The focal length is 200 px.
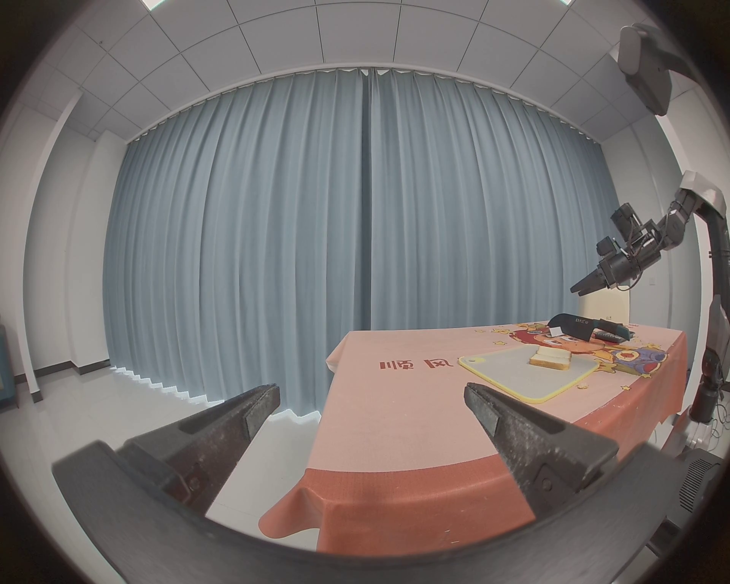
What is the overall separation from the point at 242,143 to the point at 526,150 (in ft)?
7.66

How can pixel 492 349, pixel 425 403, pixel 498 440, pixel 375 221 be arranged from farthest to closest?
pixel 375 221
pixel 492 349
pixel 425 403
pixel 498 440

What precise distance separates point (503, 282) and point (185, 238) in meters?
2.34

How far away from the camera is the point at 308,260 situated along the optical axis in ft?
3.89

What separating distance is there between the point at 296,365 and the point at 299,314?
32.6cm

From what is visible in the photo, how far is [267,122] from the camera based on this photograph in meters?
1.16

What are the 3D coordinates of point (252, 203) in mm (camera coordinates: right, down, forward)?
(-760, -593, 1178)

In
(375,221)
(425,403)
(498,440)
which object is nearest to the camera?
(498,440)

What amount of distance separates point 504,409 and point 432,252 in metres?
1.23

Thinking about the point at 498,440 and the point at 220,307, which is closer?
the point at 498,440

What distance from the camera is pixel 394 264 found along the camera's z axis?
118.6 cm

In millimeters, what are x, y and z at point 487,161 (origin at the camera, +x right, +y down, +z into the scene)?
(934, -981, 1180)

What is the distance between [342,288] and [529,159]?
185.7 centimetres

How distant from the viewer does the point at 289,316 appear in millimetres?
1187

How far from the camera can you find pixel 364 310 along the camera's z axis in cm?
118.6

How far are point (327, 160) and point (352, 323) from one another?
41.71 inches

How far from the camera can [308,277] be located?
3.902 feet

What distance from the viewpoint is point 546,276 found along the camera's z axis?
117.8 centimetres

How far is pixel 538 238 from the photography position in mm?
1173

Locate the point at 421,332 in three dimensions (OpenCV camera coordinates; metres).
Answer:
(0.193, 0.142, 0.654)

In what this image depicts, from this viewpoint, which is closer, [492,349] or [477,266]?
[492,349]

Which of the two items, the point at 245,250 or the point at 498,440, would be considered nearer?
the point at 498,440

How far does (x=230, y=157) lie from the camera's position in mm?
1156
